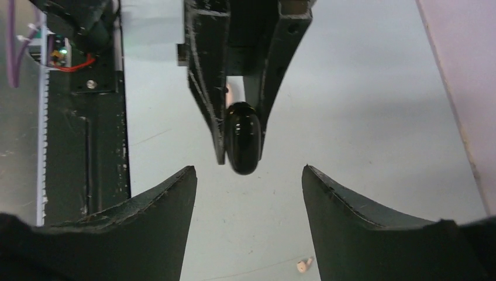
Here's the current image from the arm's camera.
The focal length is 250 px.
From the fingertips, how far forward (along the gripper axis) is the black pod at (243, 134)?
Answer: 3.4 cm.
